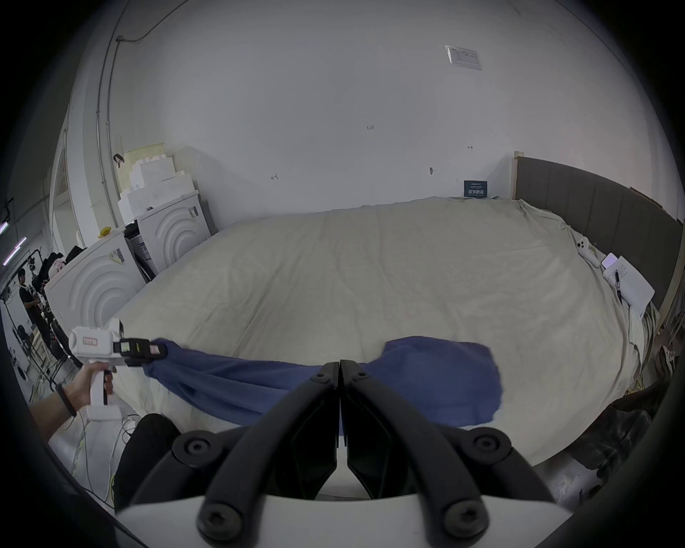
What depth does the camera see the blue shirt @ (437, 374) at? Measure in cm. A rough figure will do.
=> approx. 24 cm
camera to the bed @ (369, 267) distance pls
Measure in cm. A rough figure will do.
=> approx. 53 cm
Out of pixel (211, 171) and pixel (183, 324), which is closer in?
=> pixel (183, 324)
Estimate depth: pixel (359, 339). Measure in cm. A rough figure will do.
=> approx. 34 cm
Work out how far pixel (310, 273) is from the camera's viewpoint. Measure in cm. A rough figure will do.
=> approx. 55 cm
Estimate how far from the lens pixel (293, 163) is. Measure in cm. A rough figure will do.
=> approx. 113 cm
